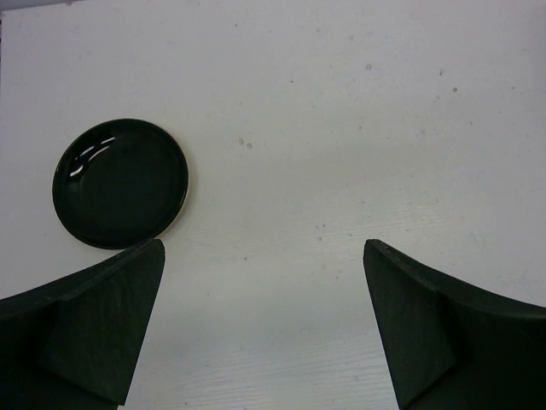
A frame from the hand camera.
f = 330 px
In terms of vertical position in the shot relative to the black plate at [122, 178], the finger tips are further down.
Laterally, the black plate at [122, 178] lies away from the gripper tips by 0.17 meters to the left.
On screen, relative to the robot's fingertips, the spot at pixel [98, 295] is lower.
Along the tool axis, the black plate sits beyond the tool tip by 0.19 meters.
